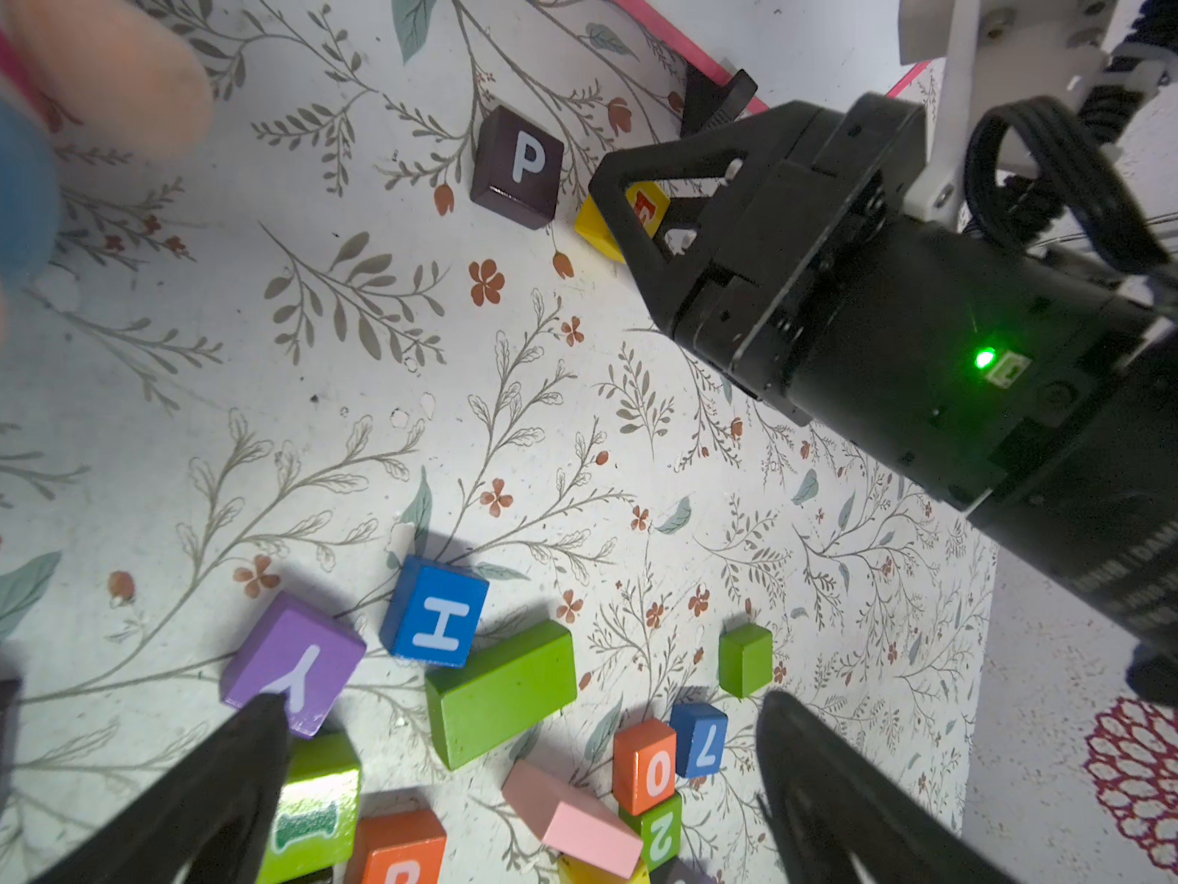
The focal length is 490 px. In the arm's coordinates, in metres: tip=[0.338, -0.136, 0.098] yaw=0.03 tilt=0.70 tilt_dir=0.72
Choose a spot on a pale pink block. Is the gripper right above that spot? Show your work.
Pale pink block: at (571, 821)
Going straight down, the gripper lands at: (397, 589)
Gap right in the image: about 0.059 m
Gap up in the image: about -0.090 m
Image right, in the arm's axes = (cos(yaw), sin(yaw)) = (cos(0.03), sin(0.03)) = (1.000, 0.030)
Image up, in the arm's axes = (-sin(yaw), cos(yaw)) = (-0.030, 1.000)
Move = gap right * image right + gap up * image up = 0.059 * (1.000, 0.030) + (-0.090) * (-0.030, 1.000) = (0.062, -0.088) m
Target = tip + move = (0.338, -0.136) + (0.062, -0.088) = (0.400, -0.224) m
Distance to move = sqrt(0.062^2 + (-0.088)^2) = 0.108 m
Lined up (within 0.02 m)? 0.108 >= 0.02, so no
